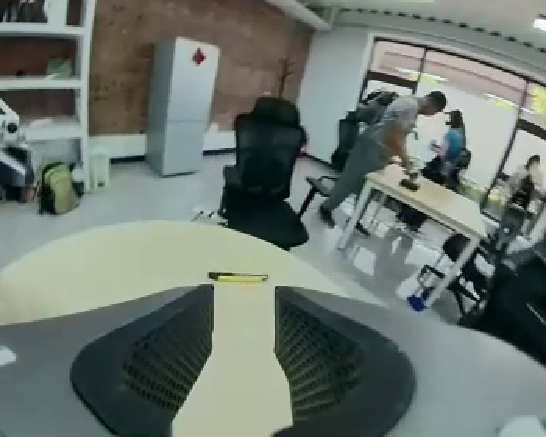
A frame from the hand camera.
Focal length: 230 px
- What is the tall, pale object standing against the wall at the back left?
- It looks like a refrigerator.
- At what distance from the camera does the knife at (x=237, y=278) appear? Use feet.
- 2.1 ft
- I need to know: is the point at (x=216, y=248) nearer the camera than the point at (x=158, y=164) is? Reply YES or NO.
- YES
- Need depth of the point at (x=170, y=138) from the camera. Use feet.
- 7.4 ft
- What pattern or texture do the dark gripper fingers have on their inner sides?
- A mesh-like grid of ridges
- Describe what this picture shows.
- A gripper is held over a pale round table with a thin yellow and black tool on it, in a room with office chairs, a refrigerator, shelves and several people near another table by the windows.
